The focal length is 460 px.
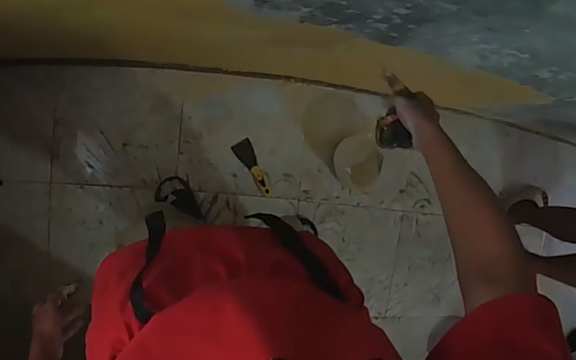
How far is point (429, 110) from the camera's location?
0.660m

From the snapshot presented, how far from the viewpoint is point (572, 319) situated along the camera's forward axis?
1743 mm

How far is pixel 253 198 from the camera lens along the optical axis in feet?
4.575

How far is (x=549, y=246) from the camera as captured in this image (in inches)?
65.16

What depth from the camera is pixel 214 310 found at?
0.353 meters
